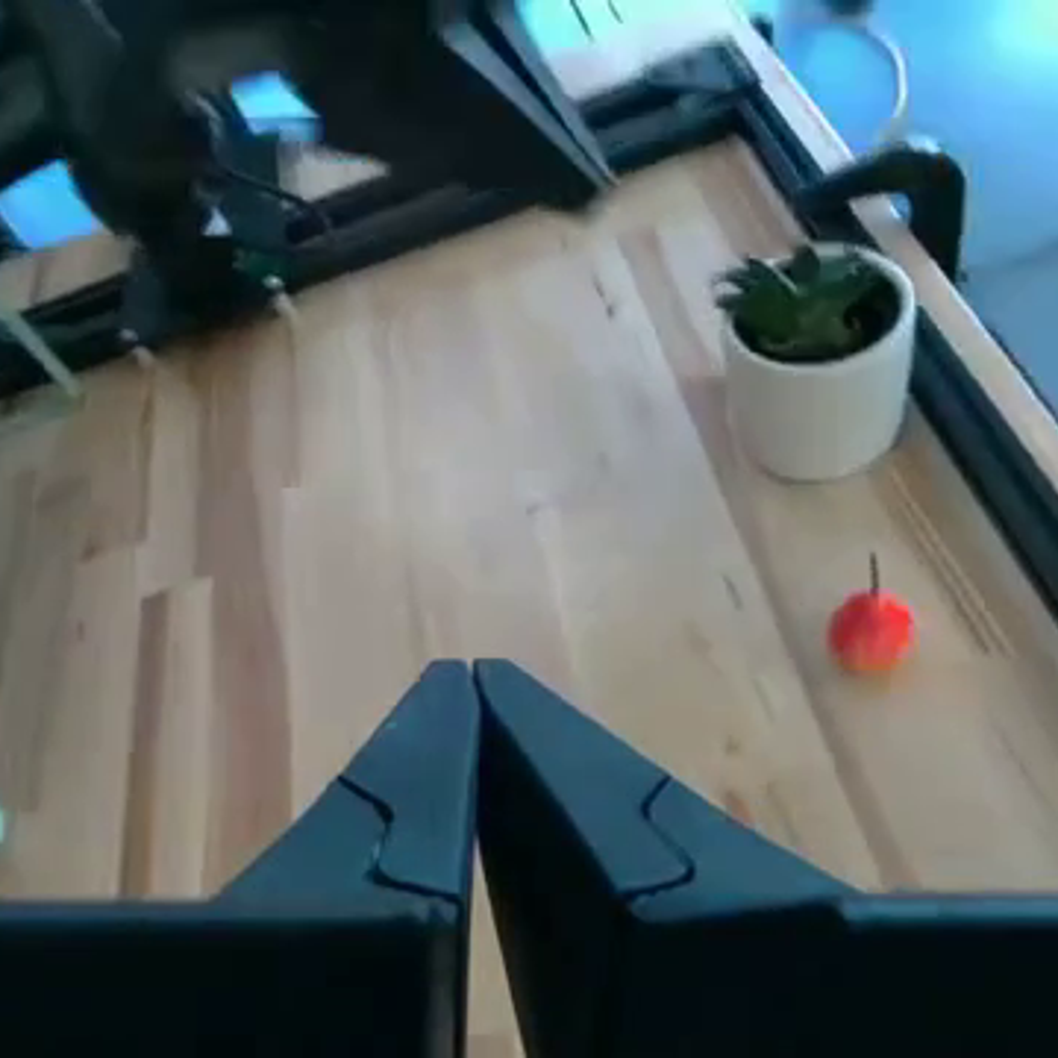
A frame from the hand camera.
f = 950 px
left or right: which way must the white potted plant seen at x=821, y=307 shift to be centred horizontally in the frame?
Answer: left
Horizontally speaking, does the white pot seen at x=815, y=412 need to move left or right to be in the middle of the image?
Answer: left
